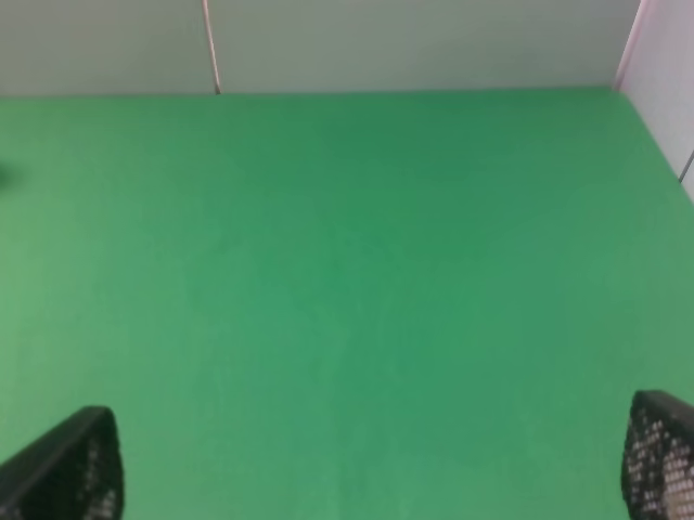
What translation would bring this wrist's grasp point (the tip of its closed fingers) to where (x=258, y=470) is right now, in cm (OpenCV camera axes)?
(-5.3, 8.6, 25.3)

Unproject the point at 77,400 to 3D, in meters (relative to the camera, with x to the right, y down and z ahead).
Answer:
(-0.166, 0.083, 0.409)

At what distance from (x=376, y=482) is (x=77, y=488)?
0.930ft

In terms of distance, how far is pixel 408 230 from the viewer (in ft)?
1.69

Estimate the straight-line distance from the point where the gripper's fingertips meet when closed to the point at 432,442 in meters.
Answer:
0.28

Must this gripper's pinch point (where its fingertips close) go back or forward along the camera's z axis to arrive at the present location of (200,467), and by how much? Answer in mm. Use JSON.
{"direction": "forward", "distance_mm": 255}

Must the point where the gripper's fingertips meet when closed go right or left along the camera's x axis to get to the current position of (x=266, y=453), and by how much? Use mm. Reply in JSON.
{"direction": "left", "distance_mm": 50}

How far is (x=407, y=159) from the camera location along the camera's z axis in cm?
58.0

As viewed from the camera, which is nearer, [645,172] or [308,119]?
[645,172]

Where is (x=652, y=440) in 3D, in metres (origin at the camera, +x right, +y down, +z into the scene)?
(0.051, 0.029, 0.109)

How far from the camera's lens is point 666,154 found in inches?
22.86

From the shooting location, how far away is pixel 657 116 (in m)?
0.59

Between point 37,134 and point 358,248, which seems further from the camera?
point 37,134

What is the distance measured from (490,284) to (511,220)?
0.245 feet

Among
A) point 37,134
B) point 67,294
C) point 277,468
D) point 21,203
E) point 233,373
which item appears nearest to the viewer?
point 277,468

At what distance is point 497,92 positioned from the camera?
65.5 cm

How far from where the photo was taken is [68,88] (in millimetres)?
646

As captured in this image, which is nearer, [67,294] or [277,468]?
[277,468]

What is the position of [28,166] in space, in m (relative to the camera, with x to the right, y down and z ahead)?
(-0.277, -0.088, 0.579)

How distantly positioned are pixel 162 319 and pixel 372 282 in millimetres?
150

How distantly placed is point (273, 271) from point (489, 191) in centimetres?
19.7

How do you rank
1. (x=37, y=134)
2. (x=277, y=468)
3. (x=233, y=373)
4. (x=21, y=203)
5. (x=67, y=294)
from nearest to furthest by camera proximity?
(x=277, y=468) → (x=233, y=373) → (x=67, y=294) → (x=21, y=203) → (x=37, y=134)

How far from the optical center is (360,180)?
56.0 cm

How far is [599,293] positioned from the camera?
1.536 feet

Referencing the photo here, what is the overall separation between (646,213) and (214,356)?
35.6cm

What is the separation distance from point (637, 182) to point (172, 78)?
1.432 feet

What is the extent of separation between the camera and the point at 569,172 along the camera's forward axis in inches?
22.29
